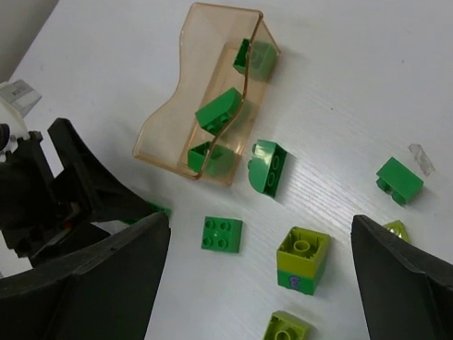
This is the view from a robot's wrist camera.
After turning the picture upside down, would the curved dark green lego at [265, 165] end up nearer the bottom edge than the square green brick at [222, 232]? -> yes
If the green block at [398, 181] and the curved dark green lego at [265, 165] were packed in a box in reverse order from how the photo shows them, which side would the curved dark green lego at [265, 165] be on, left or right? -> right
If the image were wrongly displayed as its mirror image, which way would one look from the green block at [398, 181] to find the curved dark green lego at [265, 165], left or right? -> right
